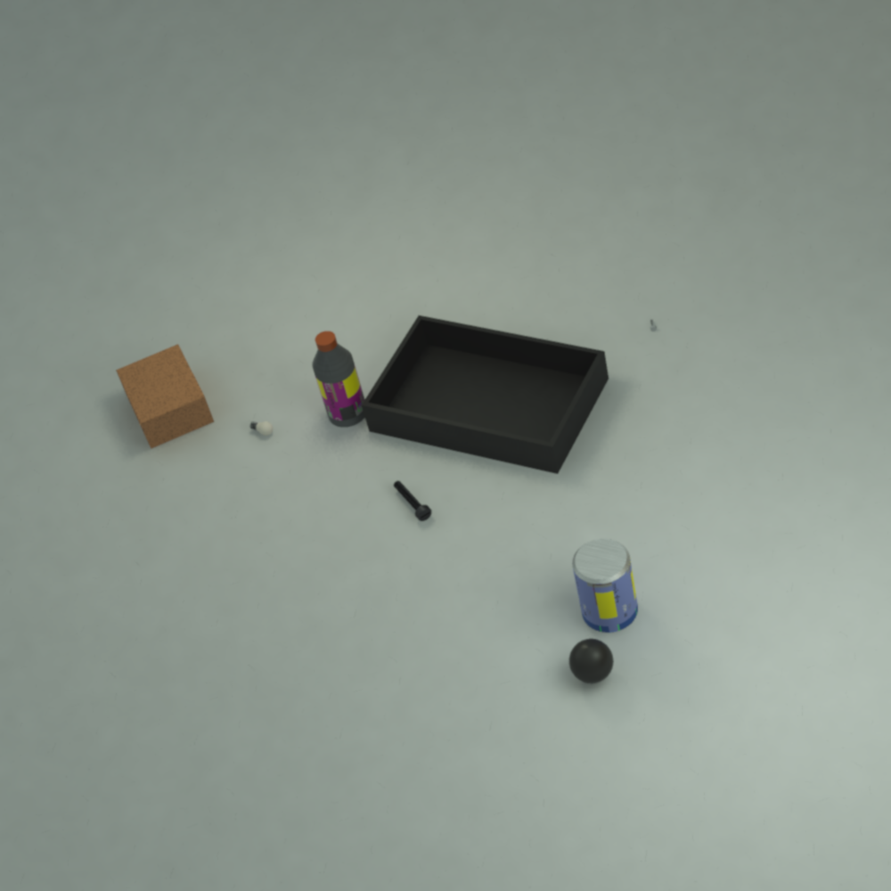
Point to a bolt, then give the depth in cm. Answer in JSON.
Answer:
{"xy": [420, 509], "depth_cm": 260.3}

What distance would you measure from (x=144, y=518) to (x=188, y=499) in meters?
0.068

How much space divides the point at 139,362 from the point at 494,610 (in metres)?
0.741

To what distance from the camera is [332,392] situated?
2718mm

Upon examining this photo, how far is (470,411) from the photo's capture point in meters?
2.744

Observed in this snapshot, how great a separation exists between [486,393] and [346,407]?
20.9 centimetres

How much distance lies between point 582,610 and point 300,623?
388 millimetres

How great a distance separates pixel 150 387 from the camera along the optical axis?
2.822 metres

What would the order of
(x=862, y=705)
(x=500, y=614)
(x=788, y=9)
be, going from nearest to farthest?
(x=862, y=705)
(x=500, y=614)
(x=788, y=9)

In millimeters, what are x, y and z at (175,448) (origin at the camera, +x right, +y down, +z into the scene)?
(-406, 5, 2803)

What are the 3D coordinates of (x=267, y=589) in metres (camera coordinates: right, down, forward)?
(-0.246, 0.199, 2.580)

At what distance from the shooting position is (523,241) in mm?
2989

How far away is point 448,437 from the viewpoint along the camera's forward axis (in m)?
2.680

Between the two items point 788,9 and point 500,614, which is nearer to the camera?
point 500,614

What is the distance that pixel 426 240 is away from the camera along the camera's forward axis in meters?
3.033

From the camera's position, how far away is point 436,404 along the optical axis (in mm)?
2767

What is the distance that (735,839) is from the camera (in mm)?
2190

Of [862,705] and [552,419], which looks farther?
[552,419]

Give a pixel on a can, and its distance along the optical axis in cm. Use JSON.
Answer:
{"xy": [605, 585], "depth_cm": 235.2}
